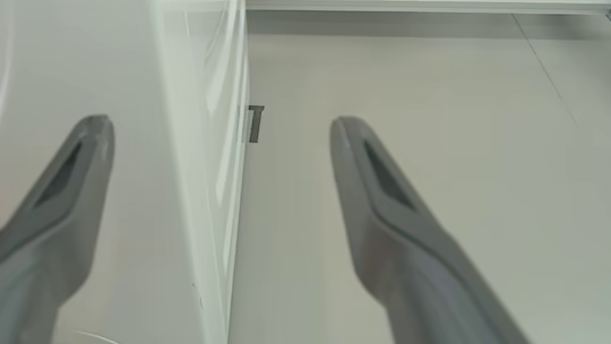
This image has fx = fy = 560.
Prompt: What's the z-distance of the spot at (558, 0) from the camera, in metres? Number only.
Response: 0.90

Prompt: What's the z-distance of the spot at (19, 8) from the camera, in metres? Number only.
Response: 0.21

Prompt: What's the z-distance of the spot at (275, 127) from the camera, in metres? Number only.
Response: 0.77

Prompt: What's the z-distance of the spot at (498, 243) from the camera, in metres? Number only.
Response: 0.66

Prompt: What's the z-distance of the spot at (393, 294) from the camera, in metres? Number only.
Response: 0.08

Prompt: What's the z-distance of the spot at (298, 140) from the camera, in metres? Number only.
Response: 0.75

